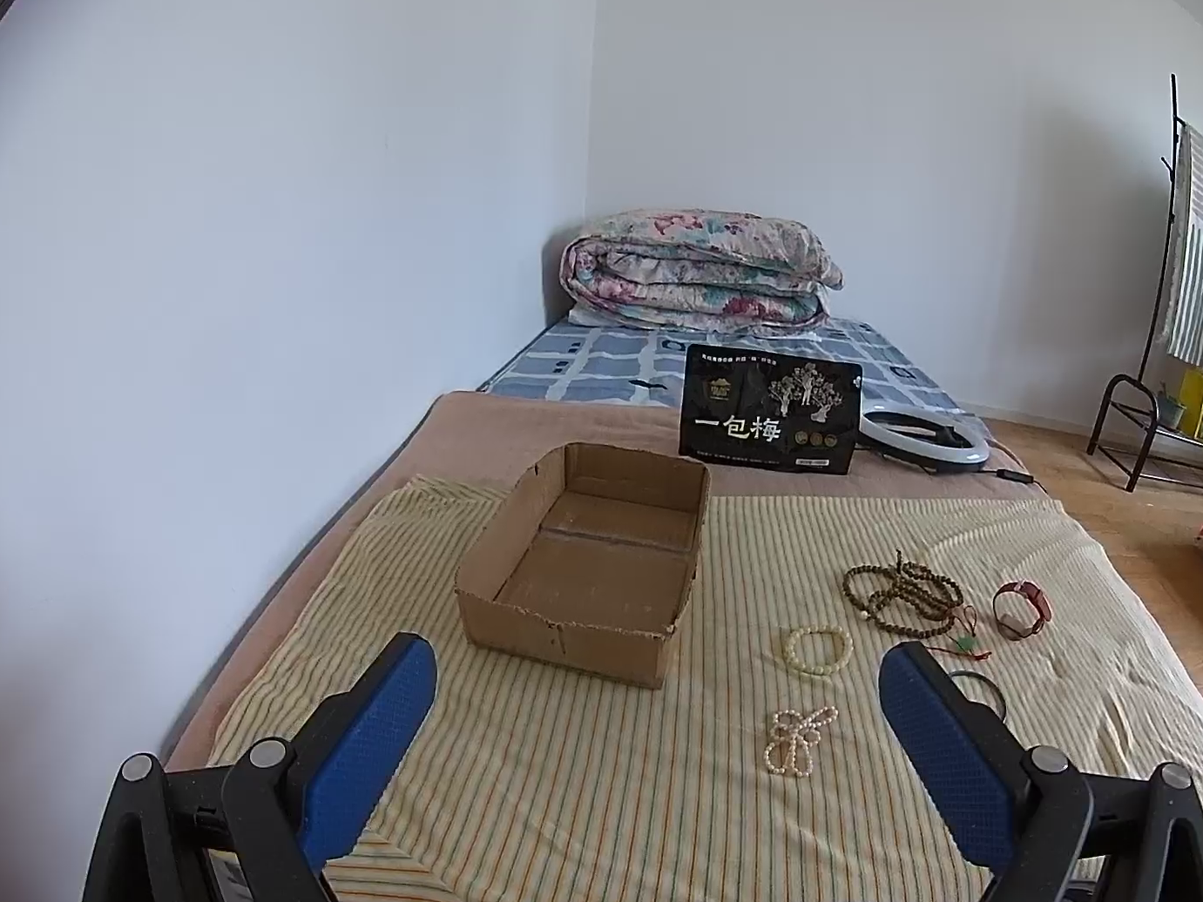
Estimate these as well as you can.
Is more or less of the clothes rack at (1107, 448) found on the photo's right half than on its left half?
More
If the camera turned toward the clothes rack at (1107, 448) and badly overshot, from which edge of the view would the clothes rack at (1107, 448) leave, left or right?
Left
